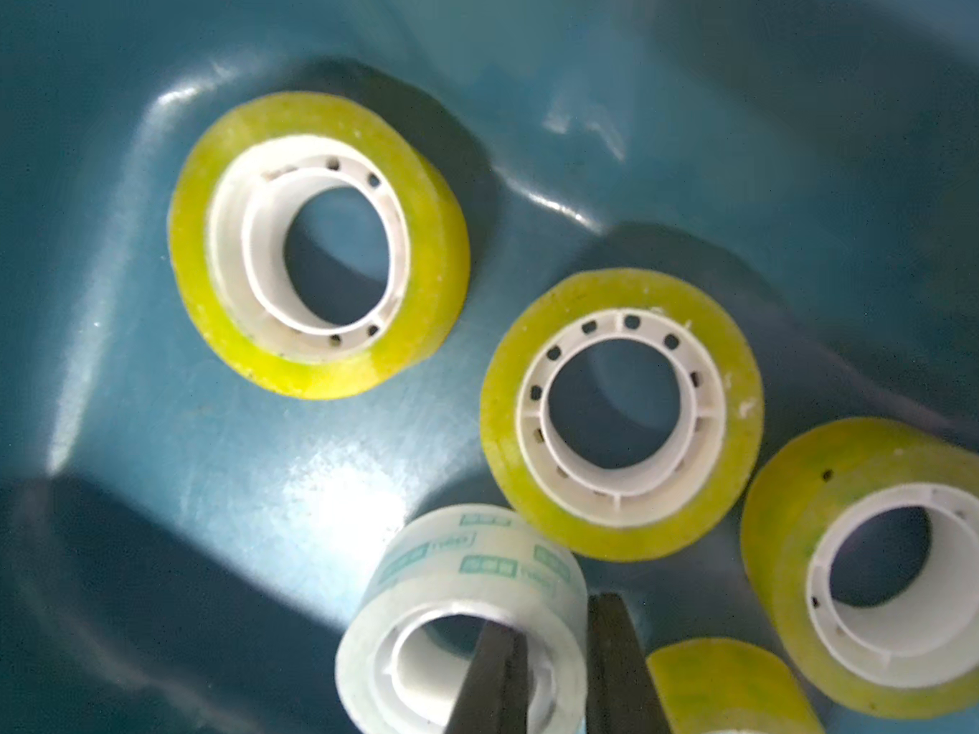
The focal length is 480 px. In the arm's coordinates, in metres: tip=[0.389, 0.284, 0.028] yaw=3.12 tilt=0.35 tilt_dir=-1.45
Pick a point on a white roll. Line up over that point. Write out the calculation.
White roll: pixel (466, 561)
Where the gripper would land: (557, 642)
Offset right in the picture ≈ -0.016 m
Offset up in the picture ≈ 0.019 m
Picture right, in the arm's axes = (cos(yaw), sin(yaw)) = (cos(3.12), sin(3.12)) = (-1.000, 0.022)
Picture up, in the arm's axes = (-sin(yaw), cos(yaw)) = (-0.022, -1.000)
Move = offset right * picture right + offset up * picture up = -0.016 * (-1.000, 0.022) + 0.019 * (-0.022, -1.000) = (0.016, -0.019) m
Target = tip + move = (0.389, 0.284) + (0.016, -0.019) = (0.405, 0.265) m
Length of the move = sqrt(0.016^2 + (-0.019)^2) = 0.025 m
Lined up before the move (within 0.02 m)? 0.025 >= 0.02, so no
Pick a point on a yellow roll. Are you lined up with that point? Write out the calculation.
Yellow roll: pixel (629, 513)
Where the gripper would land: (557, 642)
Offset right in the picture ≈ 0.013 m
Offset up in the picture ≈ 0.027 m
Picture right, in the arm's axes = (cos(yaw), sin(yaw)) = (cos(3.12), sin(3.12)) = (-1.000, 0.022)
Picture up, in the arm's axes = (-sin(yaw), cos(yaw)) = (-0.022, -1.000)
Move = offset right * picture right + offset up * picture up = 0.013 * (-1.000, 0.022) + 0.027 * (-0.022, -1.000) = (-0.014, -0.027) m
Target = tip + move = (0.389, 0.284) + (-0.014, -0.027) = (0.375, 0.257) m
Length of the move = sqrt((-0.014)^2 + (-0.027)^2) = 0.030 m
Lined up (within 0.02 m)? 0.030 >= 0.02, so no
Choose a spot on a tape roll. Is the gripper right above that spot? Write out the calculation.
Tape roll: pixel (294, 145)
Where the gripper would land: (557, 642)
Offset right in the picture ≈ -0.046 m
Offset up in the picture ≈ 0.087 m
Picture right, in the arm's axes = (cos(yaw), sin(yaw)) = (cos(3.12), sin(3.12)) = (-1.000, 0.022)
Picture up, in the arm's axes = (-sin(yaw), cos(yaw)) = (-0.022, -1.000)
Move = offset right * picture right + offset up * picture up = -0.046 * (-1.000, 0.022) + 0.087 * (-0.022, -1.000) = (0.044, -0.088) m
Target = tip + move = (0.389, 0.284) + (0.044, -0.088) = (0.433, 0.196) m
Length of the move = sqrt(0.044^2 + (-0.088)^2) = 0.098 m
Lined up (within 0.02 m)? 0.098 >= 0.02, so no
